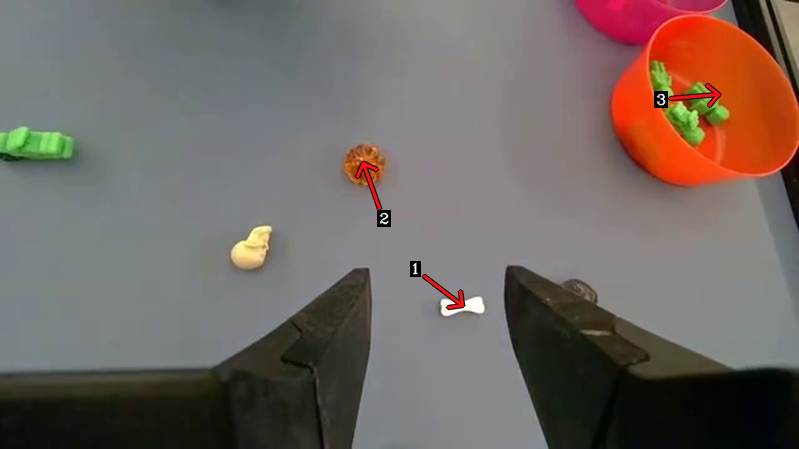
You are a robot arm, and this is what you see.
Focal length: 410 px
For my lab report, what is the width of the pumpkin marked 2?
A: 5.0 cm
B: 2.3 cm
B: 2.3 cm
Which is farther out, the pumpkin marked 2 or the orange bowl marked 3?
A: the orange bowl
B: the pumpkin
A: the orange bowl
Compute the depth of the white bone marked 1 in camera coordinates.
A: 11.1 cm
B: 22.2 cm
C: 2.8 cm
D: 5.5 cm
B: 22.2 cm
